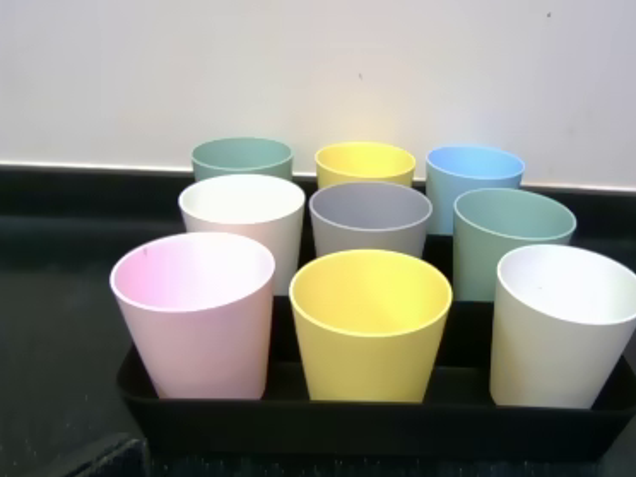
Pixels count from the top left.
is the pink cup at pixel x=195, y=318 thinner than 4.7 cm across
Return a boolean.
False
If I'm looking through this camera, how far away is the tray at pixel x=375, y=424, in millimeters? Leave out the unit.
263
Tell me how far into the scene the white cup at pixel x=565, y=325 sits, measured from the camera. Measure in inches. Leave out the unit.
9.6
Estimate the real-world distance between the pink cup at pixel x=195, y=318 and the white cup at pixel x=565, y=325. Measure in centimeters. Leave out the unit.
16.0
